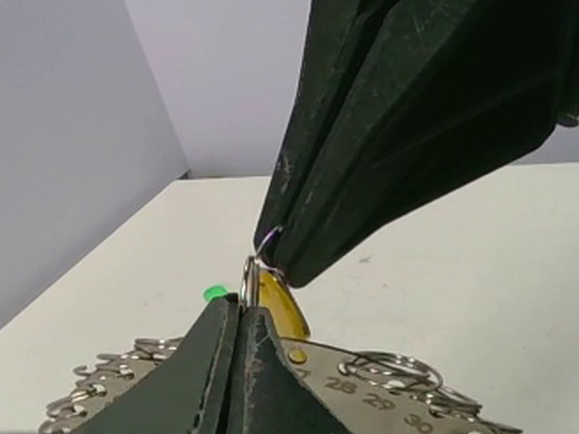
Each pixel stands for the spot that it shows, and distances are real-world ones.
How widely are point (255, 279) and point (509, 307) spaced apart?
423mm

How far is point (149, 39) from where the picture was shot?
960mm

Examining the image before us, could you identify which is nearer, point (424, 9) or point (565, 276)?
point (424, 9)

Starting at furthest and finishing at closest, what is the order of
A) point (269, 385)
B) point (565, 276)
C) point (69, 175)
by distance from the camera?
point (69, 175) → point (565, 276) → point (269, 385)

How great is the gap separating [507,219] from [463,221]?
4.1 cm

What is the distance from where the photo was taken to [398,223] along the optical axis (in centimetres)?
71.0

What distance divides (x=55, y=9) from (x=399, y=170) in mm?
778

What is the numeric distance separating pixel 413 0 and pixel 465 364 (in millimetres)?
410

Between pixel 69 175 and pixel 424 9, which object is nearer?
pixel 424 9

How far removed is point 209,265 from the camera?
2.462 feet

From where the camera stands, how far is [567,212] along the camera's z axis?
0.639 metres

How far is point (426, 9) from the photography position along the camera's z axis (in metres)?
0.137

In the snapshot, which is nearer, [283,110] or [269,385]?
[269,385]

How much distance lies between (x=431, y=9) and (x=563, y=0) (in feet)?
0.107

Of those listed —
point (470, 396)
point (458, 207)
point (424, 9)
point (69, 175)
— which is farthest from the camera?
point (69, 175)

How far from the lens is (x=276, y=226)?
0.163 metres

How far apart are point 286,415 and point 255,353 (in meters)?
0.025

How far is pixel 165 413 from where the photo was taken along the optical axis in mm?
85

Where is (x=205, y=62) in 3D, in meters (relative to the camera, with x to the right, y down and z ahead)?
(-0.113, -0.207, 0.936)

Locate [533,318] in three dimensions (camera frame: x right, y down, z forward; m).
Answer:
(0.185, 0.077, 0.530)

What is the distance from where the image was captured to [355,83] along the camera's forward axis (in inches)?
5.84

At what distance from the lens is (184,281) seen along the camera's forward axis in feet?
2.409

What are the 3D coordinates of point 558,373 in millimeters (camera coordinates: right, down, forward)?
(183, 107, 474)
